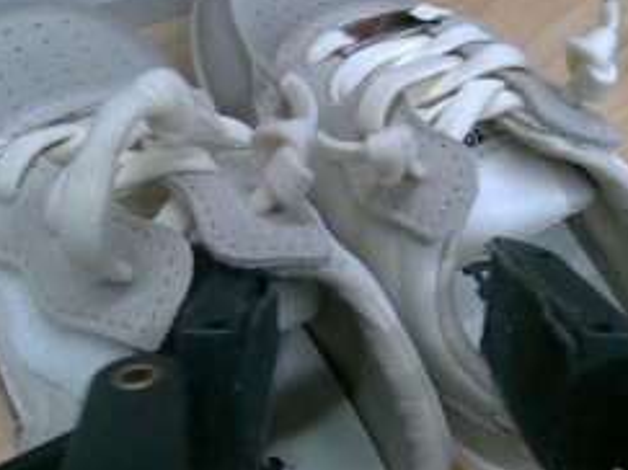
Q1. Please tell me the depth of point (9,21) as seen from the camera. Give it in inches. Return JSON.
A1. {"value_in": 5.0}

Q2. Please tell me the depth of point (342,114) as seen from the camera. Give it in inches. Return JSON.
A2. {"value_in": 4.4}

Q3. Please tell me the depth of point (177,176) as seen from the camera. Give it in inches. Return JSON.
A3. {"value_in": 3.5}

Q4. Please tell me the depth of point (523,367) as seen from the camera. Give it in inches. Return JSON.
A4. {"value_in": 3.2}

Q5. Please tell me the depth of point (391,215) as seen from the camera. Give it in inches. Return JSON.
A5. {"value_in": 3.7}

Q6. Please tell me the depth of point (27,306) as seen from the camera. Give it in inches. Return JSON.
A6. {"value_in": 3.4}

